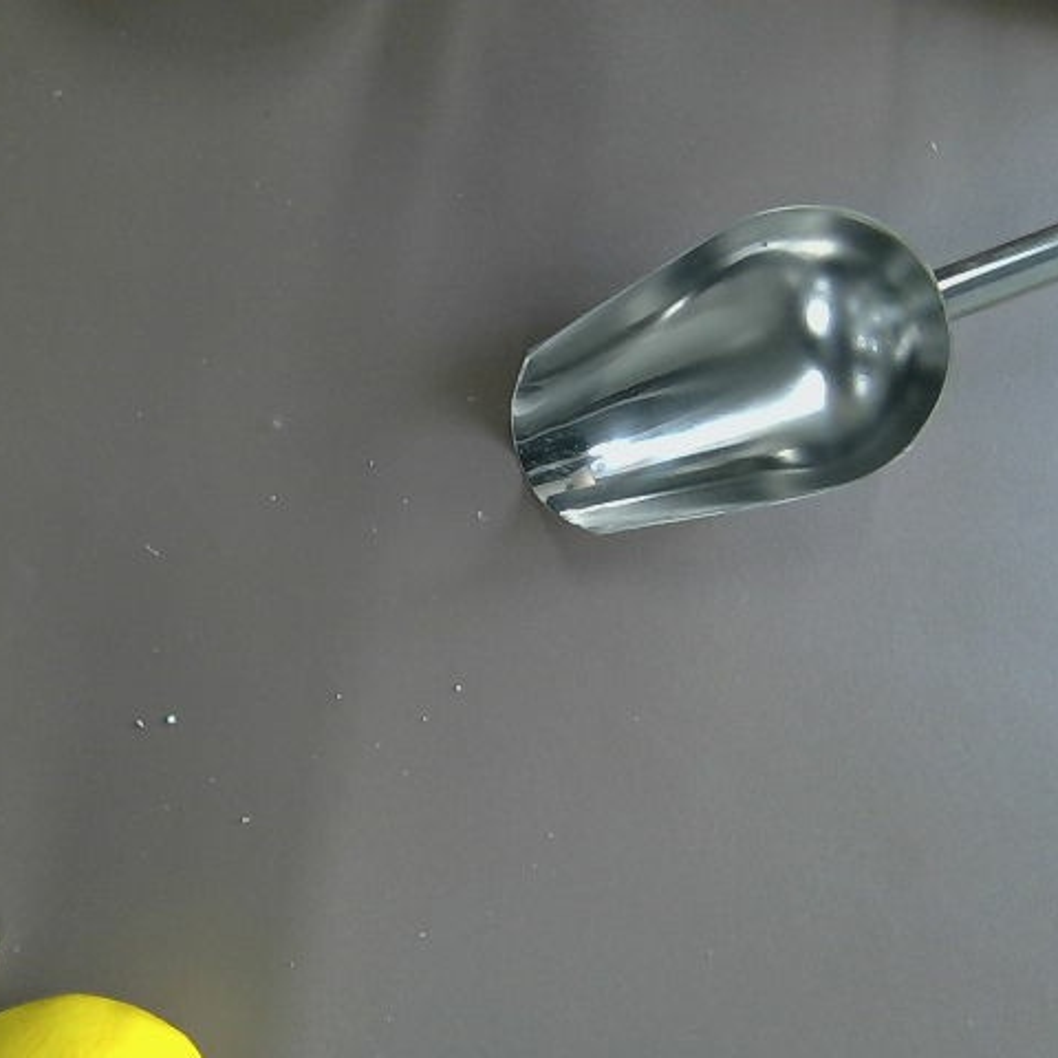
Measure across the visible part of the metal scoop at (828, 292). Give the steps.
Physical size: about 9.1 cm
Edge pixels: (786, 207), (905, 446)
Size in pixels = sqrt((905 - 786)^2 + (446 - 207)^2) = 267 px
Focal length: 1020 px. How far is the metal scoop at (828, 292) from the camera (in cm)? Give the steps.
Distance = focal length * physical size / size in pixels = 1020 * 9.1 / 267 = 34.8 cm
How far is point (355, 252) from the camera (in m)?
0.38
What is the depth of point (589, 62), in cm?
39.0
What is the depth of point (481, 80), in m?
0.39
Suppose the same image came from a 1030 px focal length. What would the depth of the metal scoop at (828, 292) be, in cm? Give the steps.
Distance = focal length * physical size / size in pixels = 1030 * 9.1 / 267 = 35.1 cm
